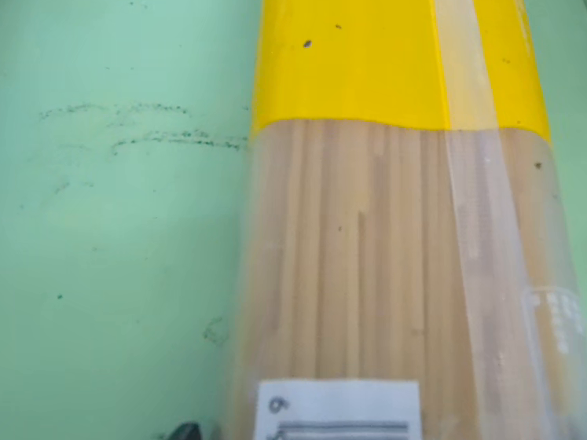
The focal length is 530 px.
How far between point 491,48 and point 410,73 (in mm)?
20

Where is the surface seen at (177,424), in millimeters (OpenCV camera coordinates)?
(-20, 35, 107)

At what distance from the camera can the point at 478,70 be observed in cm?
10.3

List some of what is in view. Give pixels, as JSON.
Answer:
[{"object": "yellow-topped clear spaghetti pack", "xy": [394, 122]}]

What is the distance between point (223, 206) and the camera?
0.127m

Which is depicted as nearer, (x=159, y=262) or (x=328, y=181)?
(x=328, y=181)

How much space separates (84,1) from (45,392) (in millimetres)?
94

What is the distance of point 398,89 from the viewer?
0.101 metres

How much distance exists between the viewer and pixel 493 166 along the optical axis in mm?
94

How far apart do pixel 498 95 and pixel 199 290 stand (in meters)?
0.073

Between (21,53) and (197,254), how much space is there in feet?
0.218

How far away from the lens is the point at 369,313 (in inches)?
3.16

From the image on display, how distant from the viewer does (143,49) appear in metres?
0.143

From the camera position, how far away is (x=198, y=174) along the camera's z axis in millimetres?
130

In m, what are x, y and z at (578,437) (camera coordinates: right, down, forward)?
(0.040, 0.028, 0.072)

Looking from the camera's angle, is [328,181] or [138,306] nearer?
[328,181]

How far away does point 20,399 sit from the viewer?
0.106 m
